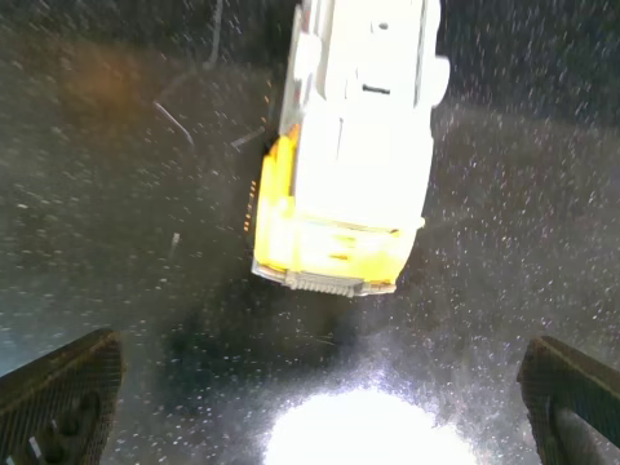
Estimate the distance from the camera to the black table @ 48,194. In cm, please.
17.0 cm
I need to know: is point 373,239 nearer the camera than point 277,442 is?
yes
Depth reading at the yellow toy truck @ 345,154 (cm)?
11.9 cm
Estimate how far from the lens point 184,216 is. In cm, please.
17.7 cm
So how far away from us is point 204,238 in this picture (cm)?
17.7 cm
